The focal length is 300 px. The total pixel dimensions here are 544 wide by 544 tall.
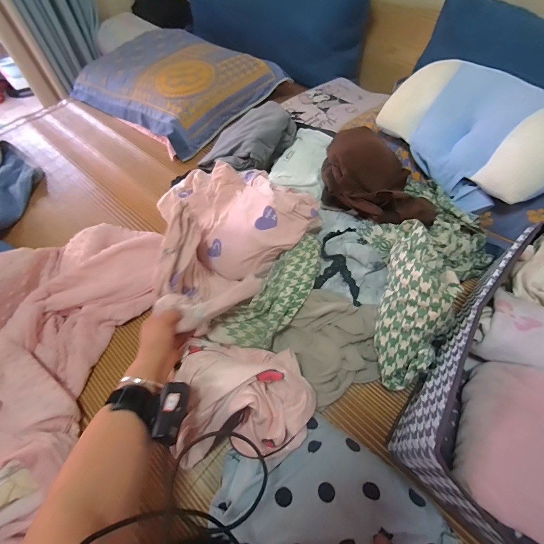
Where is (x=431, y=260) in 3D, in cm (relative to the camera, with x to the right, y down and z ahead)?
(26.1, -1.9, 49.8)

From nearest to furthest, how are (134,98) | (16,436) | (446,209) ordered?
1. (16,436)
2. (446,209)
3. (134,98)

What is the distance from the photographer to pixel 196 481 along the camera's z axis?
467 mm

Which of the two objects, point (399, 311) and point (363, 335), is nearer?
point (399, 311)

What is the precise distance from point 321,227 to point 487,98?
16.28 inches

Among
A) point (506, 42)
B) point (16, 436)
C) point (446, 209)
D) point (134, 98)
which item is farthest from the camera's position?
point (134, 98)

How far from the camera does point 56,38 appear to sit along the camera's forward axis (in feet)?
4.414

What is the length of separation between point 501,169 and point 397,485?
0.565m

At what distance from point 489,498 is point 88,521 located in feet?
1.281

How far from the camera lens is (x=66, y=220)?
2.609 ft

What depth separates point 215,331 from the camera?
0.559m

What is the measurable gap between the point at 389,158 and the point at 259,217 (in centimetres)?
31.8

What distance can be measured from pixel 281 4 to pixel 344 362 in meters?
1.178

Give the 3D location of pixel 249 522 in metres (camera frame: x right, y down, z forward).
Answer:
(-0.030, 0.330, 0.400)

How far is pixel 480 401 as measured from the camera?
38.2cm

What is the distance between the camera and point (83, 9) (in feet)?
4.479

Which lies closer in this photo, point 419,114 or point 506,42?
point 419,114

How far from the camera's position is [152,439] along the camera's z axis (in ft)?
1.181

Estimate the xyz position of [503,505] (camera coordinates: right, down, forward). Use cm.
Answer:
(23.4, 23.6, 30.7)

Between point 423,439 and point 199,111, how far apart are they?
0.934 m

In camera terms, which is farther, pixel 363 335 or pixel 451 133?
pixel 451 133

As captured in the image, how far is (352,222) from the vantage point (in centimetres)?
63.9

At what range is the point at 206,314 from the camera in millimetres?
496
